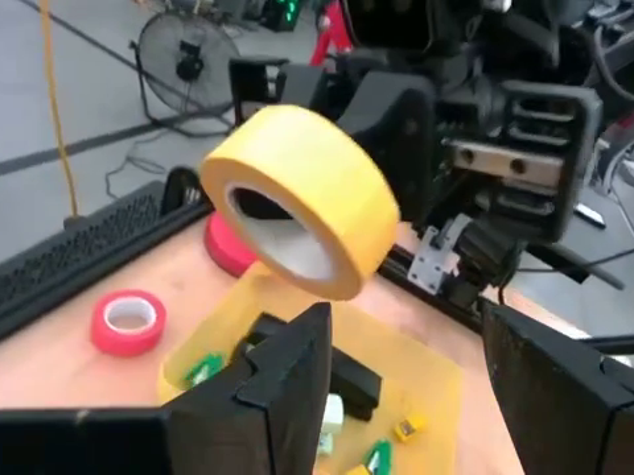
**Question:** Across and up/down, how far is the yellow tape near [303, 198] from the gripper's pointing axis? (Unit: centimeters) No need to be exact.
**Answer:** Left by 3 cm and up by 3 cm

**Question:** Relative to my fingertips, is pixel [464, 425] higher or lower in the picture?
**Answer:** Lower

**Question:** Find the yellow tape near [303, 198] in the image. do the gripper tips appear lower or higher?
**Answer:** Lower

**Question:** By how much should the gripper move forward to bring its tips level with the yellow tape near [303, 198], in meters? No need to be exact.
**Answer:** 0.01 m

